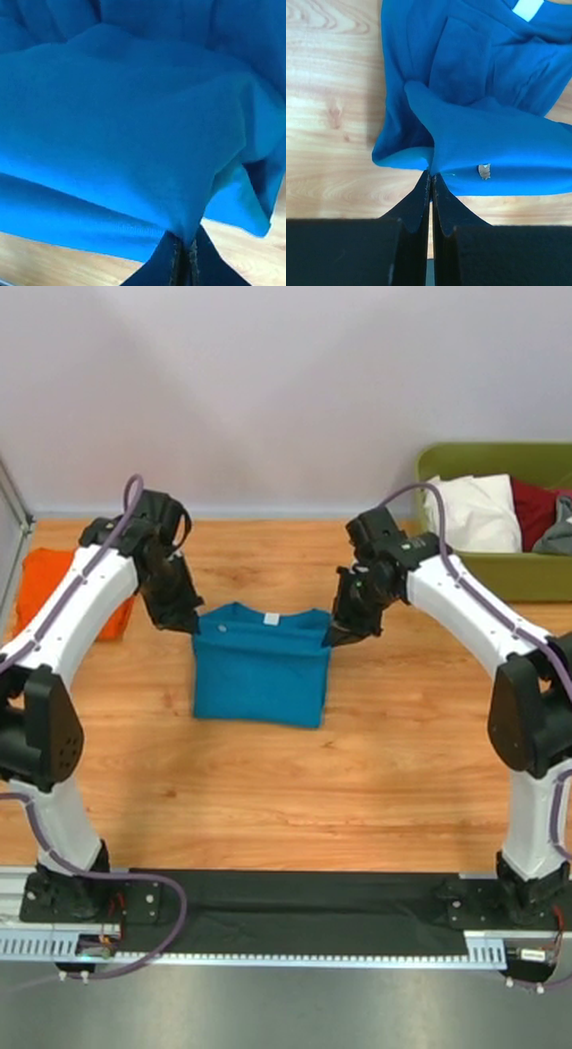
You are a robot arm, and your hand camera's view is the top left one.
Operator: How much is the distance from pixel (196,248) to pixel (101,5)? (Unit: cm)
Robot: ~17.4 centimeters
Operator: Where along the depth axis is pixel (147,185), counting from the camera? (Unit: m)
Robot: 0.145 meters.
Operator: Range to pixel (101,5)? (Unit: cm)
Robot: Pixel (101,5) sits about 24.8 centimeters away.
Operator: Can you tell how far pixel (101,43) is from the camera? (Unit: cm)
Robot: Somewhere near 23.4 centimeters.
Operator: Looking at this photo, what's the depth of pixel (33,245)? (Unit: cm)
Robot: The depth is 47.5 centimeters.
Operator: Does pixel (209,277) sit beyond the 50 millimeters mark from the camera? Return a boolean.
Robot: true
